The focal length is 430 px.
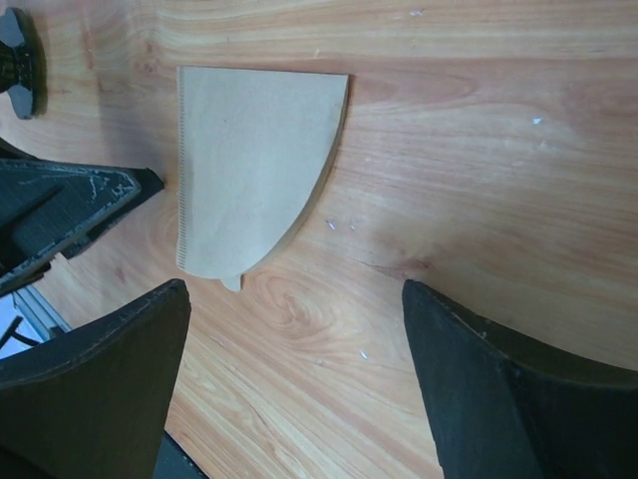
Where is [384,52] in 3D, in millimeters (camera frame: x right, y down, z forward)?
(22, -62, 142)

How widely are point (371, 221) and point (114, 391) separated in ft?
0.34

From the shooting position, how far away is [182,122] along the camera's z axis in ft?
0.75

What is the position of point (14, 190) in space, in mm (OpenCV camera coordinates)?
(-147, -24, 199)

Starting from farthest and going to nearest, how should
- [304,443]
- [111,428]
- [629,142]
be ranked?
[304,443] > [629,142] > [111,428]

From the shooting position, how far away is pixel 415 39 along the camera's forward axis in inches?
5.27

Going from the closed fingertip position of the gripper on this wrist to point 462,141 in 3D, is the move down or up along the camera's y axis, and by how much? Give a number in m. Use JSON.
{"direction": "up", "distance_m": 0.047}

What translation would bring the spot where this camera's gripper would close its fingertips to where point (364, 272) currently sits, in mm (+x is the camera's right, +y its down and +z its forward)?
(29, -4, 17)

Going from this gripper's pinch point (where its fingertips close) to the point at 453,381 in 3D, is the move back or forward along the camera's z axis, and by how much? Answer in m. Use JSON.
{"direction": "back", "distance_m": 0.046}

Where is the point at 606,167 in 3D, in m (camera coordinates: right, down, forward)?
(0.071, -0.018, 0.108)

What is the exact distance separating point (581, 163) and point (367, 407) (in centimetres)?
12.2

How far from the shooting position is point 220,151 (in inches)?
8.38

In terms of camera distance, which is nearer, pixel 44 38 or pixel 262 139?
pixel 262 139

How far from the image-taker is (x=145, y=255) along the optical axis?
0.30 m

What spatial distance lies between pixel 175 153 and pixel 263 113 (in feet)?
0.27

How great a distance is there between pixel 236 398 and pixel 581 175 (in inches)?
8.31

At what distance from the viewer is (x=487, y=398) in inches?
3.32

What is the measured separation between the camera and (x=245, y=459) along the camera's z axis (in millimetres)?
257

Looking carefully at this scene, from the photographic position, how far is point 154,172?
10.36 inches

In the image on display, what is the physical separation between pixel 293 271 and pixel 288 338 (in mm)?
36

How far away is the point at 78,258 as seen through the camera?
1.307 feet

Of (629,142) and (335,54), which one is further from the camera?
(335,54)

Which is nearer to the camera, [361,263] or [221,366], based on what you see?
[361,263]

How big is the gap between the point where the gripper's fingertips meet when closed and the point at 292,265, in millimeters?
45

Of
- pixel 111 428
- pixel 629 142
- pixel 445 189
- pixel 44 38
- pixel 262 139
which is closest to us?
pixel 111 428

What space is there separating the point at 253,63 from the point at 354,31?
55 mm

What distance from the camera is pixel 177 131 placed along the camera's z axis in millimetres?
237
